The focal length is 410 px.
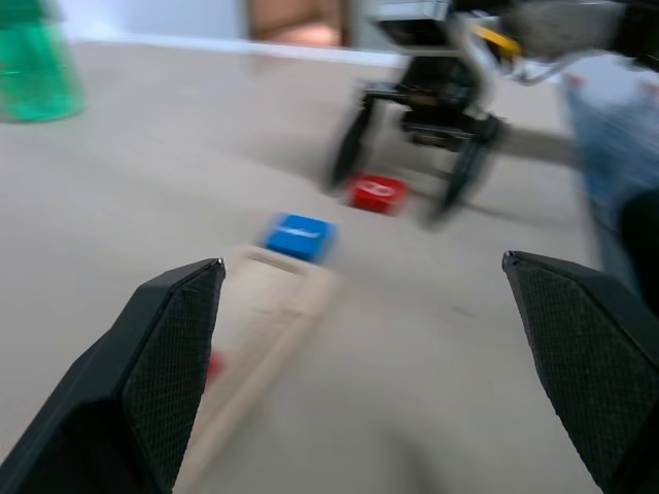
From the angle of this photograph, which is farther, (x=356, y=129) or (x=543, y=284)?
(x=356, y=129)

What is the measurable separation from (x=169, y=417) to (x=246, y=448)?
82 mm

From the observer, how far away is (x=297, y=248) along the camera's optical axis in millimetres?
221

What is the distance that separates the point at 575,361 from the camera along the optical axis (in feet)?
0.243

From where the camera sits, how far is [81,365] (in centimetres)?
6.0

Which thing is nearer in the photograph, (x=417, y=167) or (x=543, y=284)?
(x=543, y=284)

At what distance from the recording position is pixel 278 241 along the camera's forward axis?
226mm

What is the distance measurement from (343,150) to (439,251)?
11.0cm

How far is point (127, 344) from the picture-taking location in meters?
0.063

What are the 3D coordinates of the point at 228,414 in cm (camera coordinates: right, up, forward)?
(-3.8, -6.2, 15.0)

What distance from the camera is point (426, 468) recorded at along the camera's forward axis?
5.24 inches

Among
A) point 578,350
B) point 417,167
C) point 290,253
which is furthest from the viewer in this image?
point 417,167

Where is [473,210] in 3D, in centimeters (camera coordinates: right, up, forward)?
(9.2, 2.4, 26.4)

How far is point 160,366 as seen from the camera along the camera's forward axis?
66mm

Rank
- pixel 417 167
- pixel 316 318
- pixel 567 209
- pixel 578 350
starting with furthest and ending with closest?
1. pixel 417 167
2. pixel 567 209
3. pixel 316 318
4. pixel 578 350

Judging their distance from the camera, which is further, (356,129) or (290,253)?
(356,129)

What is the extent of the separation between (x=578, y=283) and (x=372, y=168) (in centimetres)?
24.5

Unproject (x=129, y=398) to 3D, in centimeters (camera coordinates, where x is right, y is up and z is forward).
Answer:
(-2.9, -2.2, 5.7)

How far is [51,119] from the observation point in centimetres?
40.1

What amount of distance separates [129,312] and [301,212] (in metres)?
0.195

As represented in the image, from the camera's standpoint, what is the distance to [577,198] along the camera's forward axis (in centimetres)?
28.1

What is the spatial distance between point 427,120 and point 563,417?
0.239 metres

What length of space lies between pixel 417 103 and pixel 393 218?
86 millimetres
